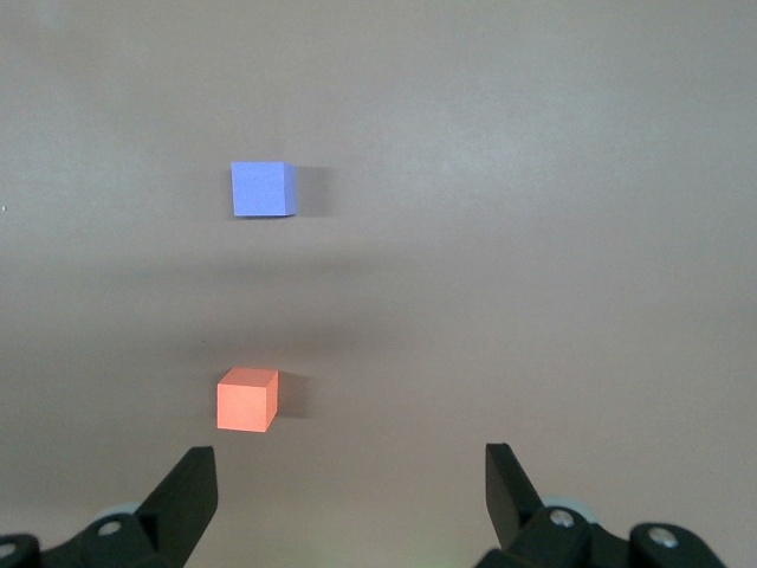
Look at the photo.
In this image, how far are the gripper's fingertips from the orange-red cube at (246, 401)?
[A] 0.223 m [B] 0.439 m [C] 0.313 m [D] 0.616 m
B
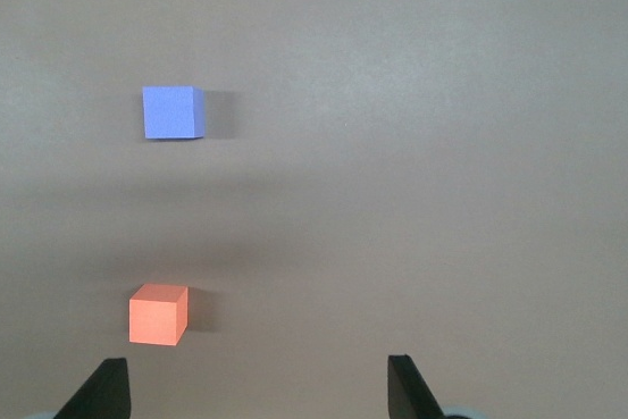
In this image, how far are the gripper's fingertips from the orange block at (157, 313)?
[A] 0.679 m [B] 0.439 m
B
